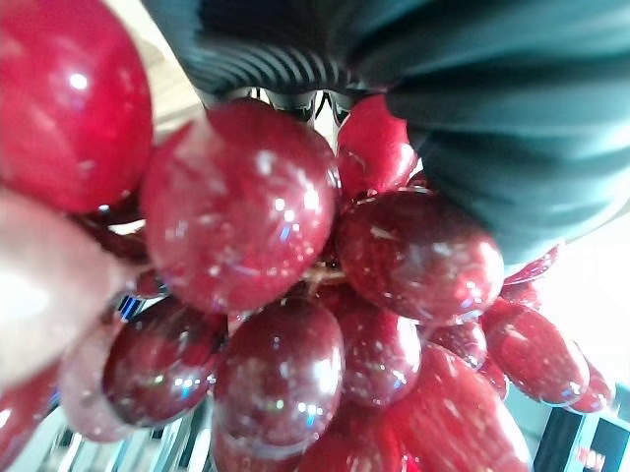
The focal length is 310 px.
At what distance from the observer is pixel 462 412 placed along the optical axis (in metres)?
0.074

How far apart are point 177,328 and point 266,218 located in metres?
0.038

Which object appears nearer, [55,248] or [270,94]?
[55,248]

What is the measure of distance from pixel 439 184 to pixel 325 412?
0.172 feet

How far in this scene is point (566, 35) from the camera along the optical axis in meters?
0.037

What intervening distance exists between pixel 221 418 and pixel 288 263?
0.036m

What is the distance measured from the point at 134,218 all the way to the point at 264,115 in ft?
0.124

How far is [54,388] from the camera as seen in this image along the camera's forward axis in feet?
0.219

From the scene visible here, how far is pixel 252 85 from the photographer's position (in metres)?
0.078

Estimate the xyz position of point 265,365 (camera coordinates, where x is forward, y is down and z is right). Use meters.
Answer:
(0.063, 0.023, -0.011)

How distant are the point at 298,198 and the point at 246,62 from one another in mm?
34

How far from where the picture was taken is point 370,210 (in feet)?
0.220

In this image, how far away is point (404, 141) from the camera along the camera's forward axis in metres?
0.096

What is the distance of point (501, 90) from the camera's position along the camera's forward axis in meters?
0.044

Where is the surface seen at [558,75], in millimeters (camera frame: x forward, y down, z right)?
(41, -24, 32)

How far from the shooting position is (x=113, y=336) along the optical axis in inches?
2.94

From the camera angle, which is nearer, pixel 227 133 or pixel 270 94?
pixel 227 133

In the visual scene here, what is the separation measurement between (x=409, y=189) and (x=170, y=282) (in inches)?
2.13

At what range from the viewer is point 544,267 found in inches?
4.30

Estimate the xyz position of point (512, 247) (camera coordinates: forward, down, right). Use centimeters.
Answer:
(6.5, -0.1, 4.0)
